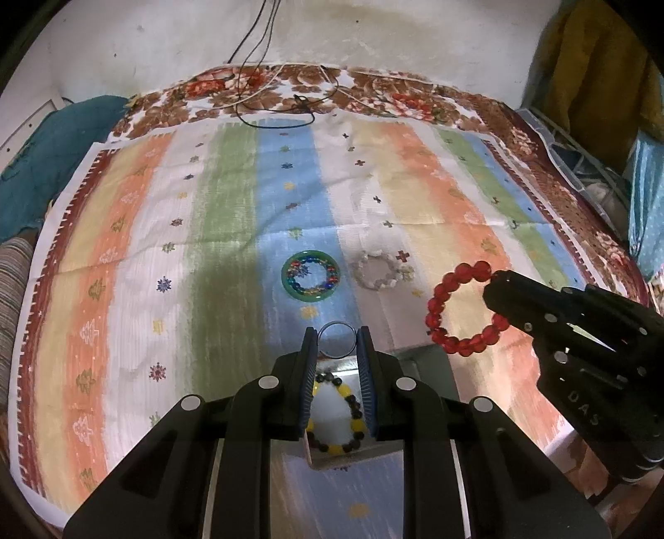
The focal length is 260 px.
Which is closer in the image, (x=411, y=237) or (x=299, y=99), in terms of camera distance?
(x=411, y=237)

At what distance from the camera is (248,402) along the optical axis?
0.218 ft

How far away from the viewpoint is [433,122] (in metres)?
0.672

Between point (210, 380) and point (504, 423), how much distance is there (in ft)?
0.851

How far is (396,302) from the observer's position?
1.024ft

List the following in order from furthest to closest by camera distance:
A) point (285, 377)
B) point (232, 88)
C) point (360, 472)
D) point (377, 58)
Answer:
point (377, 58) > point (232, 88) > point (360, 472) > point (285, 377)

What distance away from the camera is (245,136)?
18.91 inches

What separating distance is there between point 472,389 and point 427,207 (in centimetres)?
30.8

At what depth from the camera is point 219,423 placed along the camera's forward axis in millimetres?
61

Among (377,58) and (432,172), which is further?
(377,58)

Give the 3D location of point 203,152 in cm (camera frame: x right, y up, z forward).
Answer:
(-27.6, 25.0, 43.5)

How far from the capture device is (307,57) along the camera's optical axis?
640 mm

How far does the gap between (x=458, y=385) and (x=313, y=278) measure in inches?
8.81

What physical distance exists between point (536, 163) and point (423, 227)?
83.0 cm

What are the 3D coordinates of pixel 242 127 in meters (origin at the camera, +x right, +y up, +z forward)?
(-0.221, 0.343, 0.503)

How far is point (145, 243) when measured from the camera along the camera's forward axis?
304 mm

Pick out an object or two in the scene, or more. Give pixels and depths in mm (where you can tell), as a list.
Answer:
- pale white bead bracelet (380, 272)
- striped cloth (125, 257): 284 mm
- yellow-and-dark bead bracelet (335, 415)
- shiny compartmented tray (428, 365): 239 mm

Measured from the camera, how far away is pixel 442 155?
55.8 cm
